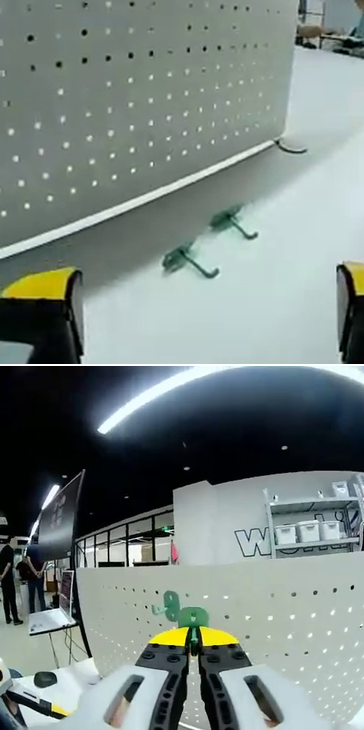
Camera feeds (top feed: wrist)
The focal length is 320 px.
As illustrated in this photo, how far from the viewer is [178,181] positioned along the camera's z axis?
0.43 metres

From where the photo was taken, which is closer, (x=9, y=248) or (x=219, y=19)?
(x=9, y=248)

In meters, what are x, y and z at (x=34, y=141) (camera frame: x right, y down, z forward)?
(-0.135, -0.032, 0.273)

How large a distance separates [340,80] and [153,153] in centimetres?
100.1

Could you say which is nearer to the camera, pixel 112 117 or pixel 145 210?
pixel 112 117

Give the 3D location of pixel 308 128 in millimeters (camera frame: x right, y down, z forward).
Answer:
(260, -103, 626)

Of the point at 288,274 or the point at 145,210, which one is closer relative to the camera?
the point at 288,274

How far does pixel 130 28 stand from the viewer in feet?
0.94

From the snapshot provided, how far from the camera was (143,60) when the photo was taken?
313 mm

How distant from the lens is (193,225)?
1.203ft

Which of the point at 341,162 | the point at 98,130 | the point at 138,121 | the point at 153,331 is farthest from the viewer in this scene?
the point at 341,162

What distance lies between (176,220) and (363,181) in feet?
0.96

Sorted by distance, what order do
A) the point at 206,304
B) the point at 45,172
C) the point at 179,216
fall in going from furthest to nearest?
the point at 179,216 → the point at 45,172 → the point at 206,304

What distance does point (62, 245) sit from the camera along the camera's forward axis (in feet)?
1.06

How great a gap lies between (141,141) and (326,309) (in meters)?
0.26

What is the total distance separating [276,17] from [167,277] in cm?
39.0

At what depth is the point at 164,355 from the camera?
0.22 m

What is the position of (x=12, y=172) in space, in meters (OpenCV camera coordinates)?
(-0.156, -0.003, 0.270)

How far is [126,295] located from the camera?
0.903 ft

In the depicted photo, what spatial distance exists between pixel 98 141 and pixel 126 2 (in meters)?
0.14

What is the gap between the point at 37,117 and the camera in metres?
0.27

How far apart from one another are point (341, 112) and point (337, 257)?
1.798 ft

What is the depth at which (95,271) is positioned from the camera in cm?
29.7
